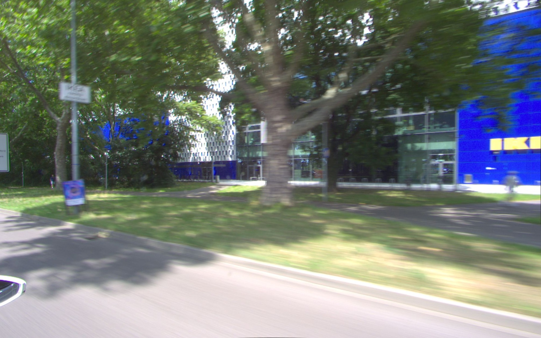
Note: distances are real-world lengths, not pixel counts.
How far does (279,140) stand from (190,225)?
4.56 meters

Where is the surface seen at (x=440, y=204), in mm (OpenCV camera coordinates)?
(8904, 1541, 14493)

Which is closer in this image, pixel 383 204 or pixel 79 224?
pixel 79 224

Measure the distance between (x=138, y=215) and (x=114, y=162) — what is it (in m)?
31.4

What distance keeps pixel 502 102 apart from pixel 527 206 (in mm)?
5462

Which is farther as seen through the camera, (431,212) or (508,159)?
(508,159)

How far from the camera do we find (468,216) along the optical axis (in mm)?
10334

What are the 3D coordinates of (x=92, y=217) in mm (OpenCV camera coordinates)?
(-5760, 1357, 8937)

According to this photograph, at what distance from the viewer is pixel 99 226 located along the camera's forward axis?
7.93 metres

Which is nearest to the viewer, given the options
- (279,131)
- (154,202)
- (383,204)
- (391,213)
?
(279,131)

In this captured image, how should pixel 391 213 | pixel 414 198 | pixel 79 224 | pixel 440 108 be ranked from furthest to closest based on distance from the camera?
pixel 440 108
pixel 414 198
pixel 391 213
pixel 79 224

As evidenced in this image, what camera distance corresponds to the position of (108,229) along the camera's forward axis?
293 inches

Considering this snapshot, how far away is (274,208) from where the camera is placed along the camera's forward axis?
968 centimetres

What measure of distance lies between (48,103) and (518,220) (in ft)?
89.1

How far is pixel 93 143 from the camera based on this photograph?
135 feet

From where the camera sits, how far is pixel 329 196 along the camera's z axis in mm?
19650

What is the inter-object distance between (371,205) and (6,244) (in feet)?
46.6

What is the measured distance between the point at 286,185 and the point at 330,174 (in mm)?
14048

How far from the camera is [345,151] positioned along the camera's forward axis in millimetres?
23831

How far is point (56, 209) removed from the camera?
1077 cm

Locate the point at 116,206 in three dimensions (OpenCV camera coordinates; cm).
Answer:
(-628, 128, 1123)

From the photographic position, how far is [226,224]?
7572mm

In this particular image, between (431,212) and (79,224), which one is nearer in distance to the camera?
(79,224)
